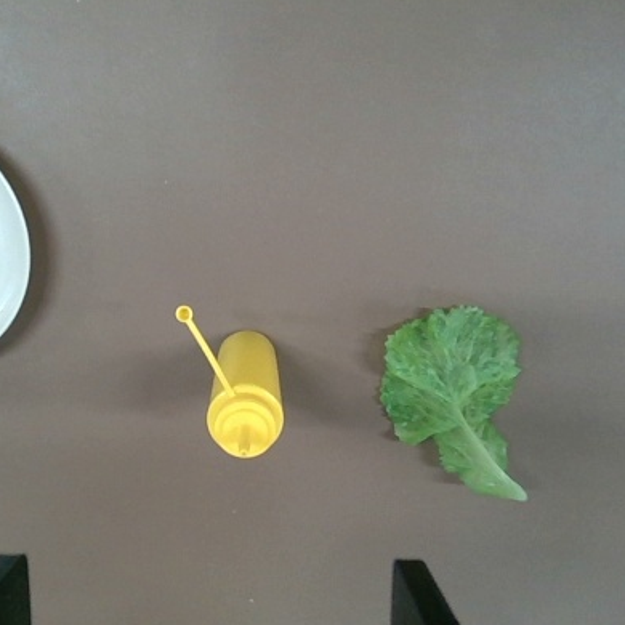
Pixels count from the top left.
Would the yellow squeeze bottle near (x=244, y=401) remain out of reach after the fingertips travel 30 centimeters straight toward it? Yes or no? No
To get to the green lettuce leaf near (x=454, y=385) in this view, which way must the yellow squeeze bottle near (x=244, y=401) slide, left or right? right
